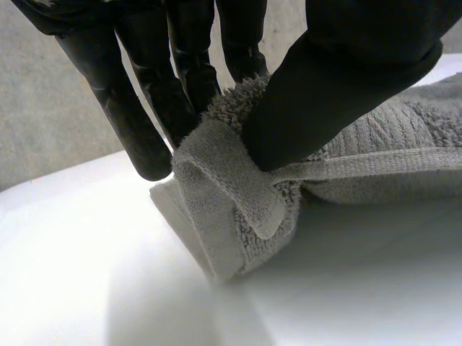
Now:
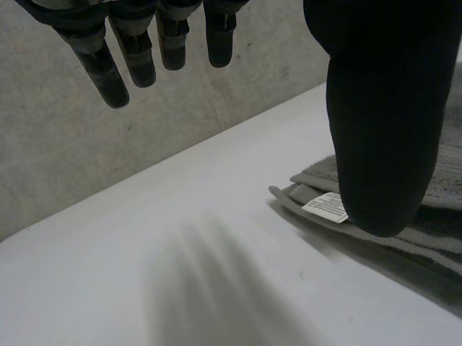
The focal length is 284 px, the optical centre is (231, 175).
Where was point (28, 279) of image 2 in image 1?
[33, 227]
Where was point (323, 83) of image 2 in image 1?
hidden
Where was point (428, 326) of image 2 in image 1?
[445, 305]
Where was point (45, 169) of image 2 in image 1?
[55, 124]
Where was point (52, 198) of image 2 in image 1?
[58, 155]
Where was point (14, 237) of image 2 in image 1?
[16, 188]
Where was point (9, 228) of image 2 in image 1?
[12, 179]
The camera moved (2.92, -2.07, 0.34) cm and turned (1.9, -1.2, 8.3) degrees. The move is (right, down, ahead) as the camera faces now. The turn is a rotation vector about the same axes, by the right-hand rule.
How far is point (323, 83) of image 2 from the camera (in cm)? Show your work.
In image 1: hidden, so can't triangulate
Estimated depth: about 80.7 cm
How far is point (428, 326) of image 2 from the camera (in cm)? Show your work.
In image 1: (445, 305)
Lens distortion: small
Corrected for the turn = (445, 305) rotated by (-1.9, 1.2, -8.3) degrees = (475, 285)
Disparity in x = 475 - 428 = 47 px
Pixels from centre = 475 - 231 = 244 px
Depth = (focal length * move right - pixels from centre * move ahead) / disparity = (284 * 2.92 - 244 * 0.34) / 47 = (829.28 - 82.96) / 47 = 746.32 / 47 = 15.9 cm
